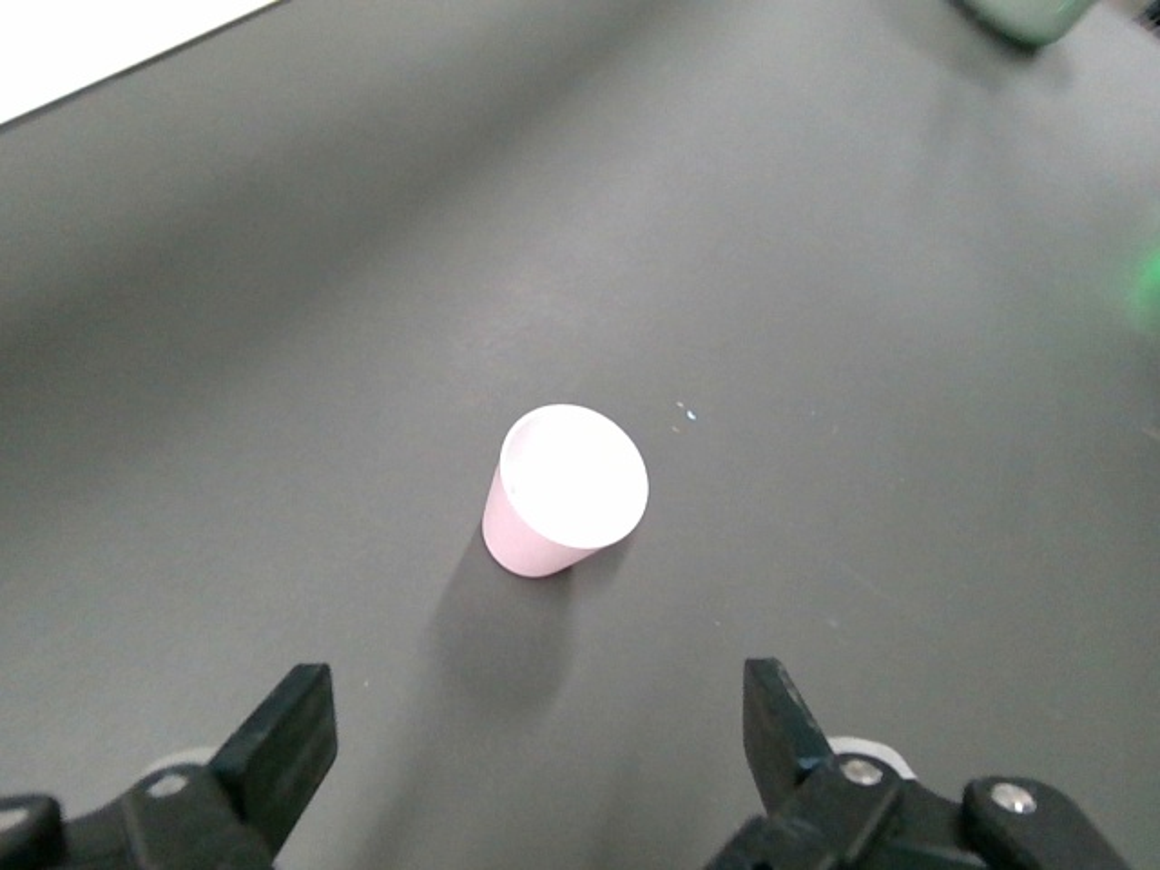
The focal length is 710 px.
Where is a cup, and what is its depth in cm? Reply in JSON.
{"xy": [570, 484], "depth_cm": 36.0}
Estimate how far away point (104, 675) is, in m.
0.304
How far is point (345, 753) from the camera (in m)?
0.323
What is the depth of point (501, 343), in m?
0.465
